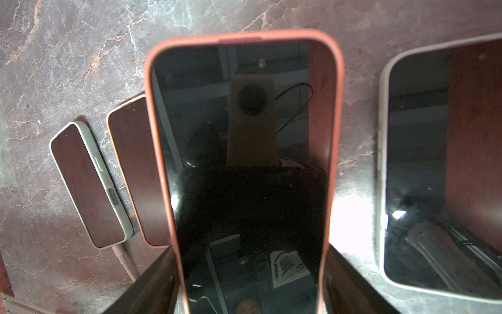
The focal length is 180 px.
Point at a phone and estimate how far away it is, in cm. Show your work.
Pixel: (84, 173)
Opposite edges: (64, 127), (115, 244)
Size in pixels = √((115 - 64)² + (244 - 127)²) = 128 px
Actual size ≈ 14.9 cm
Distance = focal length · actual size / size in pixels = 180 · 14.9 / 128 = 21.0 cm
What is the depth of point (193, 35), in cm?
15.8
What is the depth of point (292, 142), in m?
0.074
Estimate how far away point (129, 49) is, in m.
0.181
